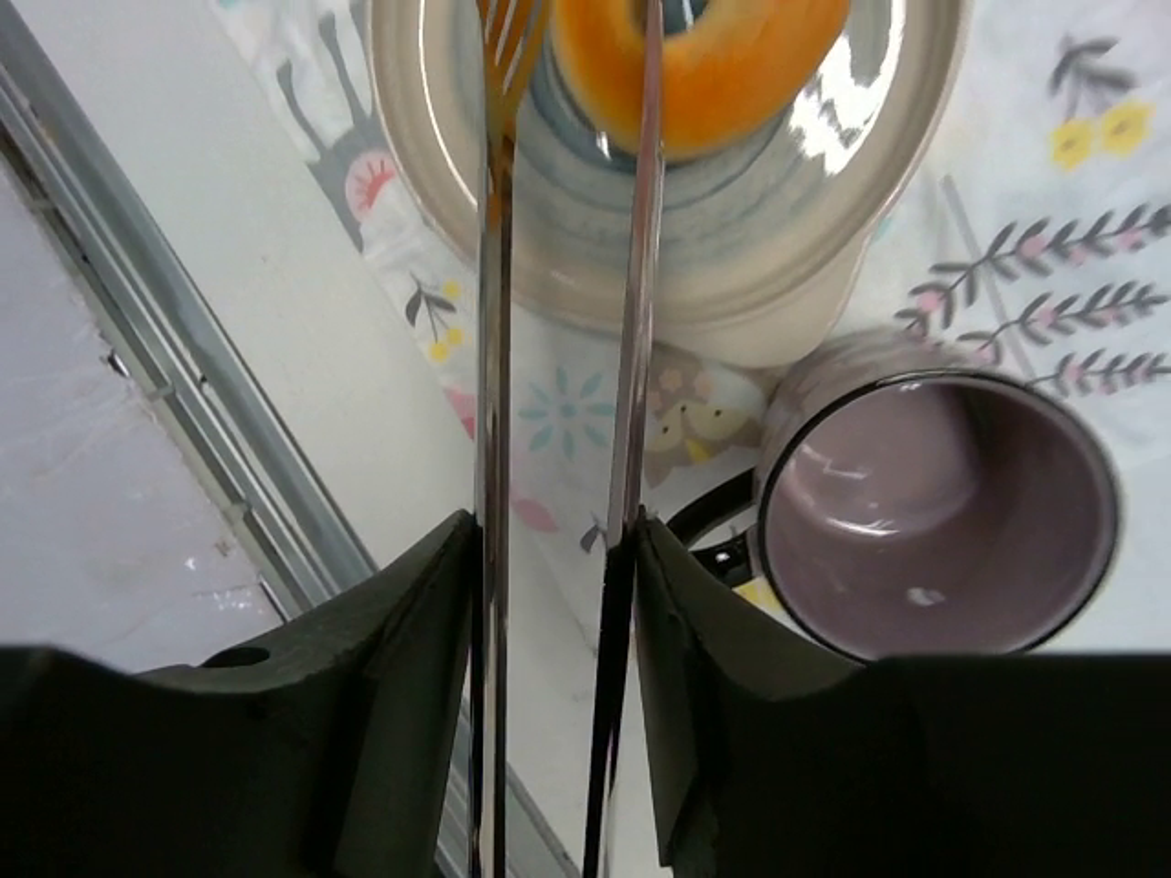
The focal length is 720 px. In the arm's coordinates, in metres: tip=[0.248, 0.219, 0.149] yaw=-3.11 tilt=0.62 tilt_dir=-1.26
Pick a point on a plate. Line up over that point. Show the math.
Plate: pixel (771, 218)
Where the gripper would land: (641, 392)
Gap right in the picture ≈ 0.044 m
Gap up in the picture ≈ 0.066 m
Picture right, in the arm's axes = (cos(yaw), sin(yaw)) = (cos(-3.11), sin(-3.11)) = (-1.000, -0.032)
Picture up, in the arm's axes = (-sin(yaw), cos(yaw)) = (0.032, -1.000)
Move = gap right × picture right + gap up × picture up = 0.044 × (-1.000, -0.032) + 0.066 × (0.032, -1.000) = (-0.042, -0.067) m
Target = tip + move = (0.248, 0.219) + (-0.042, -0.067) = (0.206, 0.152) m
Distance to move = √((-0.042)² + (-0.067)²) = 0.079 m
Lined up to begin with (within 0.02 m)? 0.079 ≥ 0.02, so no
